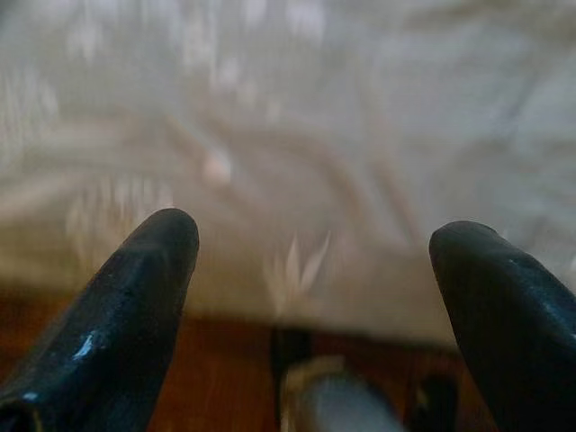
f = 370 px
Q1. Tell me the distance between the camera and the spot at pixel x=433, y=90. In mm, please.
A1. ~285 mm

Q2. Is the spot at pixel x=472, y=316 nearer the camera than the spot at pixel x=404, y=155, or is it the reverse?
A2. The spot at pixel x=472, y=316

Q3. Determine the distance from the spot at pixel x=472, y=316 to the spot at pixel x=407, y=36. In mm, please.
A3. ~275 mm

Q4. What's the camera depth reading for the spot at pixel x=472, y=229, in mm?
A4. ~93 mm

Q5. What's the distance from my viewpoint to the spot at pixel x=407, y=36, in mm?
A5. ~292 mm

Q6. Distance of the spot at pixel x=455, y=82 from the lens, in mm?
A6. ~288 mm

